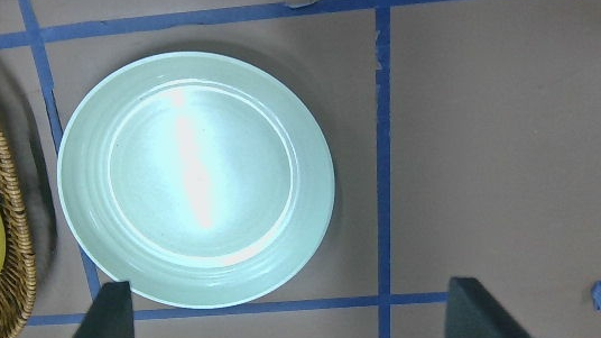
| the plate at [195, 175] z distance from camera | 0.39 metres. |
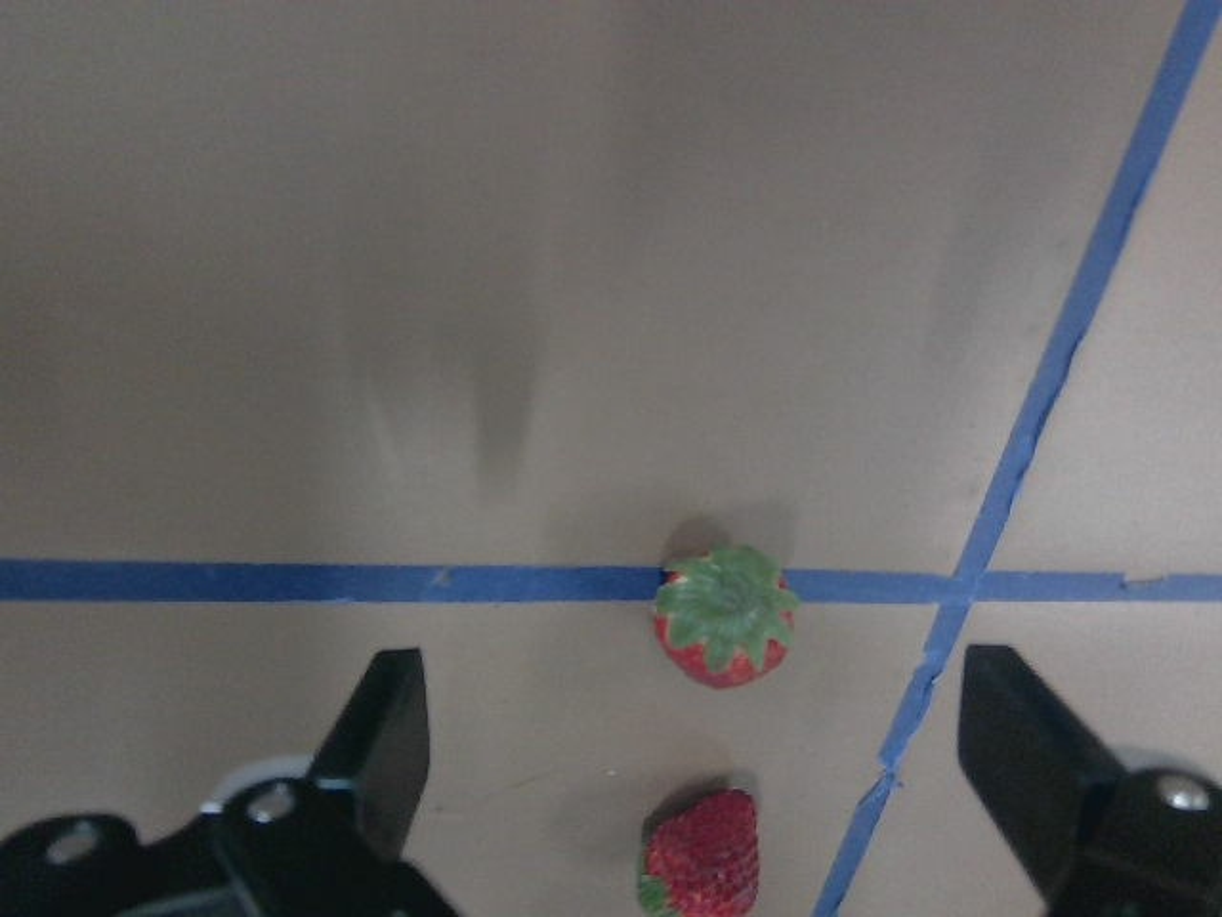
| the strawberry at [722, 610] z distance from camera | 0.19 metres. |
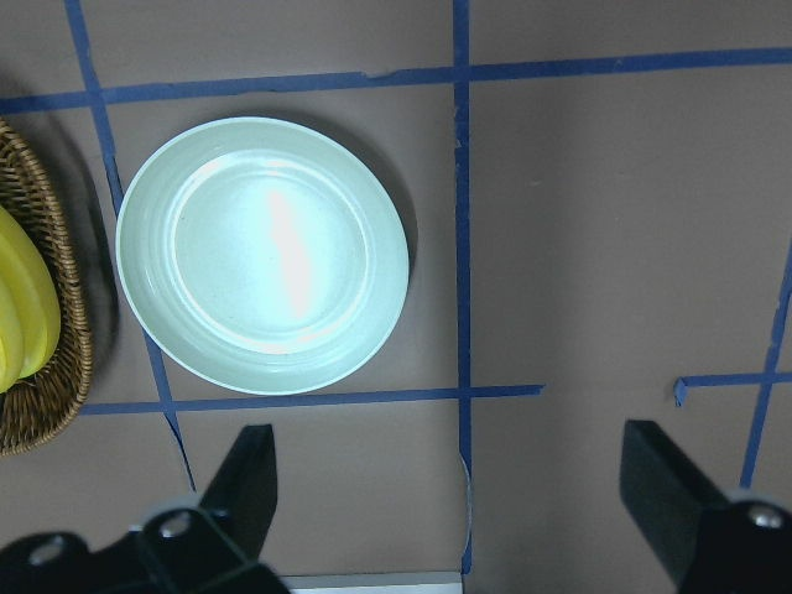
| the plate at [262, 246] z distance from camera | 0.41 metres. |
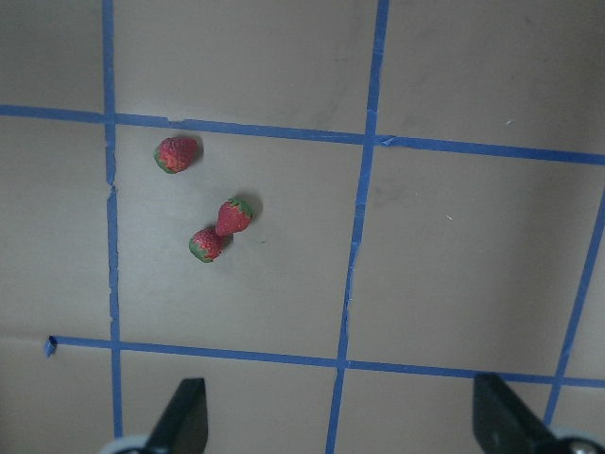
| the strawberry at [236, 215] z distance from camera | 0.40 metres. |
